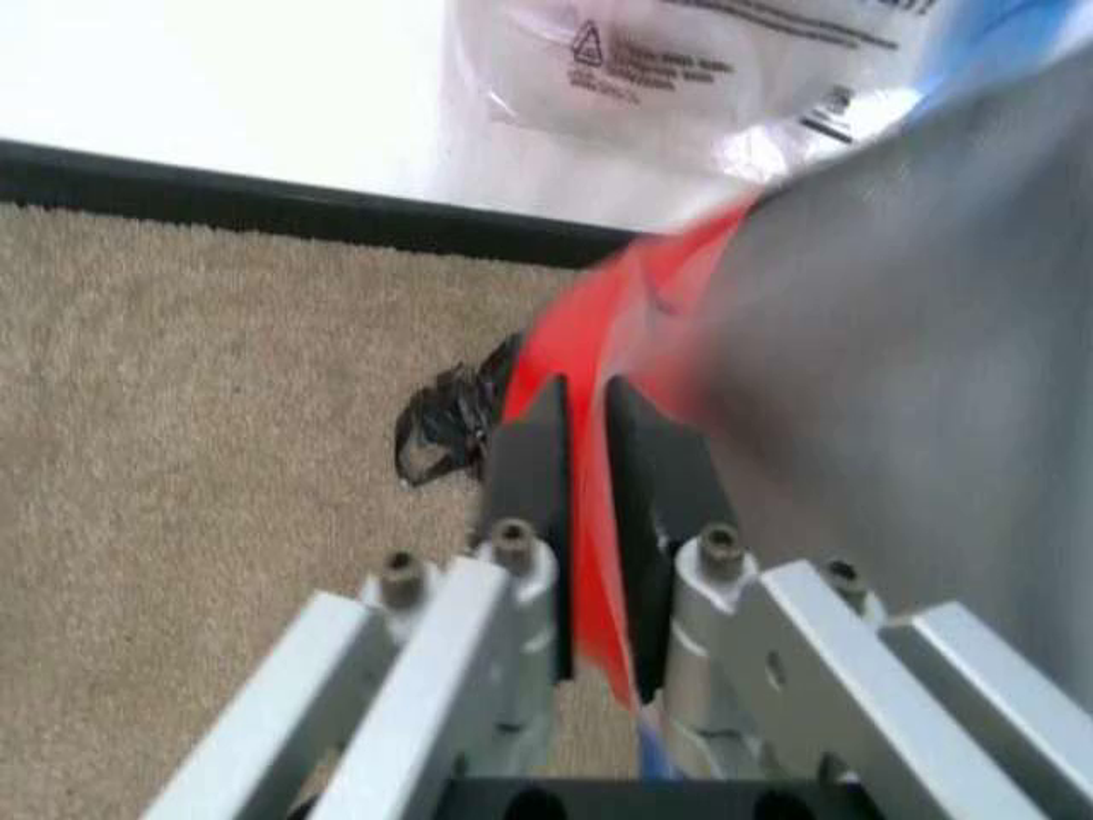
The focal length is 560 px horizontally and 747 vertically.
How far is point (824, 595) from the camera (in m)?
0.072
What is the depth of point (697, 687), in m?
0.089
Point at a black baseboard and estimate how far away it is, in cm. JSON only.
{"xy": [52, 178], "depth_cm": 41.3}
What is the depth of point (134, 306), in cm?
43.0
